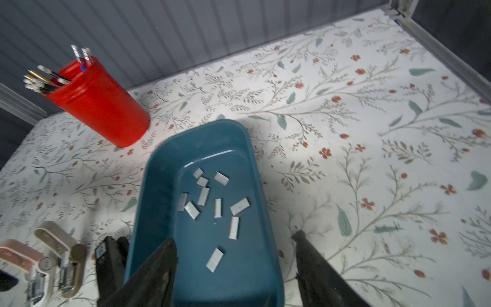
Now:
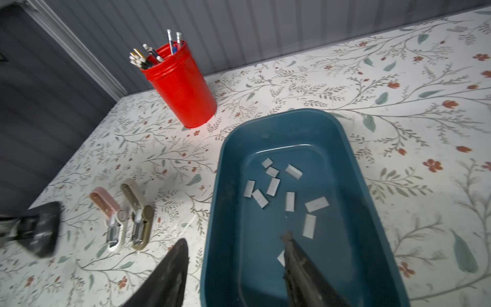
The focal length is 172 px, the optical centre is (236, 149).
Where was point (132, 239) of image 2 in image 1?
[60, 288]
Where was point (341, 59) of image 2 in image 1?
[260, 63]
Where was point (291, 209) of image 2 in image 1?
[219, 215]
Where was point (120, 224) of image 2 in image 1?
[44, 274]
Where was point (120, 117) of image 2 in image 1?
[38, 145]
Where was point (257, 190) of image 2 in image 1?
[189, 202]
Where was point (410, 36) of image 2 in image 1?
[310, 40]
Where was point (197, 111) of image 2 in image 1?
[126, 129]
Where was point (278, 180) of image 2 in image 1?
[207, 189]
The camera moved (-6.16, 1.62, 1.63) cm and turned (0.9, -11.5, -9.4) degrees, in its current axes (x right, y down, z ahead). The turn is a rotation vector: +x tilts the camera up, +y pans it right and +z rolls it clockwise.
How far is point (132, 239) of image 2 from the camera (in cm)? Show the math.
In image 1: (60, 288)
Lens distortion: small, but non-square pixels can throw off triangulation
Estimated depth ≈ 28.6 cm
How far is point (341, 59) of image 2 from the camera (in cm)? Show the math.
In image 1: (260, 63)
Lens distortion: small, but non-square pixels can throw off triangulation
Estimated depth ≈ 38.0 cm
